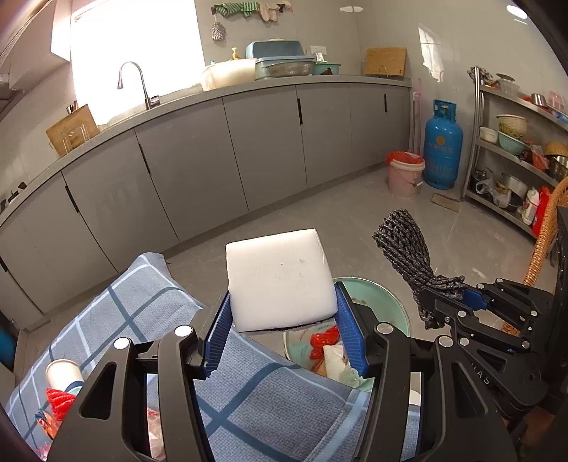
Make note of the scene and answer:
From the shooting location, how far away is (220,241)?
1193 mm

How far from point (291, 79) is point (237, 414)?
125.4 centimetres

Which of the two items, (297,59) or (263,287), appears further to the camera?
(297,59)

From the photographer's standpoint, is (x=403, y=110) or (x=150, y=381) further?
(x=403, y=110)

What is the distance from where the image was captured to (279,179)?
1.241 m

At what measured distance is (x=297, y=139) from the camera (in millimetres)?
1160

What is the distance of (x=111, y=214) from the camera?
830 millimetres

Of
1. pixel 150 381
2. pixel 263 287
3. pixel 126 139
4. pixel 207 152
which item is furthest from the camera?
pixel 207 152

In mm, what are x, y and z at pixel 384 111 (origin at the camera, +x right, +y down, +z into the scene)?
(792, -934, 1361)

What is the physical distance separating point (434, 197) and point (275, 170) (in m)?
1.129

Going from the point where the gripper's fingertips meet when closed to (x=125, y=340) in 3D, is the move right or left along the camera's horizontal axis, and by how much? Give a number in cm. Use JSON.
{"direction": "left", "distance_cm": 6.1}

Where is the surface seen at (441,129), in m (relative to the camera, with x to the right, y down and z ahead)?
(1.094, -0.706, 1.078)

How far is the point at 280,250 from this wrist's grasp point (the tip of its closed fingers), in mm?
26

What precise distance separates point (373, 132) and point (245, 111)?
996 mm

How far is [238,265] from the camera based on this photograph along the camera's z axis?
0.386ft

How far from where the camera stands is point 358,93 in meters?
1.183

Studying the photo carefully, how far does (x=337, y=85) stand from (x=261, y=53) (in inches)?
21.41

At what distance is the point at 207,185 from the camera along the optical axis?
1.042 metres

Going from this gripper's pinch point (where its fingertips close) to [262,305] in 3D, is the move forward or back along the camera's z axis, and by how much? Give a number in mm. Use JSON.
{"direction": "back", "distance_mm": 25}

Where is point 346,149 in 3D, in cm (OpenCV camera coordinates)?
(44.3, -56.8, 136.9)

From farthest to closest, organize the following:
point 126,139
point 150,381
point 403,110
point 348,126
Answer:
1. point 403,110
2. point 348,126
3. point 126,139
4. point 150,381

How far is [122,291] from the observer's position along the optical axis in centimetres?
31.1

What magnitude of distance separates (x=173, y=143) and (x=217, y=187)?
33.1 cm

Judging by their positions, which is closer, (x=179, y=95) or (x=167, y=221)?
(x=167, y=221)

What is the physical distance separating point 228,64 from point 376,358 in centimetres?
114.0

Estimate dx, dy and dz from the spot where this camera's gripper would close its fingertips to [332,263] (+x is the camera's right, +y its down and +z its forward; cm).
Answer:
(23.0, 10.2, 84.1)

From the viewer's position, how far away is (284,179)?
1.256m
